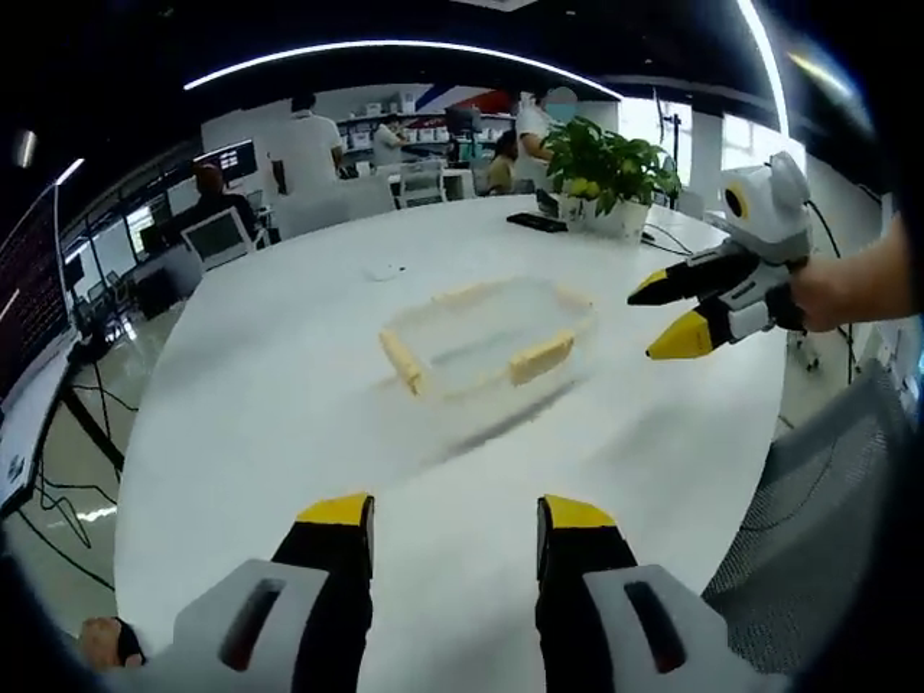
Q1. Estimate the container at 493,347's real width, not how big it looks in the image. I need it in mm.
A1. 128 millimetres

Q2. Depth reading at the container at 493,347 (mm)?
A2. 335 millimetres

